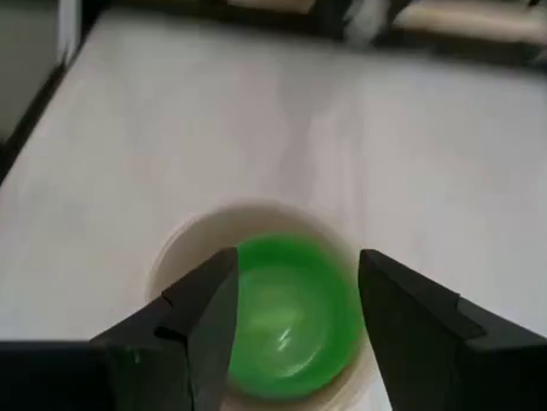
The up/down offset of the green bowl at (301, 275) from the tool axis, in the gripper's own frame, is 117 mm down.
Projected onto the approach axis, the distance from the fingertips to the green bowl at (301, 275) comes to 183 mm.
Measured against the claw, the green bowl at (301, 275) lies right.
